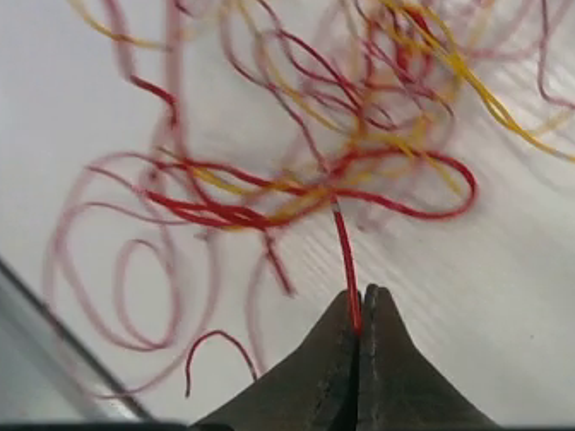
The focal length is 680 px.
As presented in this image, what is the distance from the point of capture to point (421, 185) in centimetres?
24.4

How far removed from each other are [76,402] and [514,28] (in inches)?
9.29

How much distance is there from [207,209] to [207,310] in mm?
41

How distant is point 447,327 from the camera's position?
0.240 meters

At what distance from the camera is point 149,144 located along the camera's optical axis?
292mm

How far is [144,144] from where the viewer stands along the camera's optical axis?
29.3 centimetres

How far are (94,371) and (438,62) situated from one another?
0.632ft

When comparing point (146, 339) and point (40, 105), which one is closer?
point (146, 339)

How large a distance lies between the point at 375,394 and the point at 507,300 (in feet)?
0.527

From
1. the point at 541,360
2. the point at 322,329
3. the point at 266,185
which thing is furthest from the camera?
the point at 266,185

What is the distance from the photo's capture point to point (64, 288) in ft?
1.013

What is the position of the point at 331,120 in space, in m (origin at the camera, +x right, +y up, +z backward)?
(0.017, 0.036, -0.259)

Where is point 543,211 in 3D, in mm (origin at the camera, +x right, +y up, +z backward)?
(89, 2, -227)

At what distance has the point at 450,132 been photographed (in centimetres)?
24.0

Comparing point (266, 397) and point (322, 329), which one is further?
point (322, 329)

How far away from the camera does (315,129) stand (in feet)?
0.857

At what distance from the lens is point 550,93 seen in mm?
227
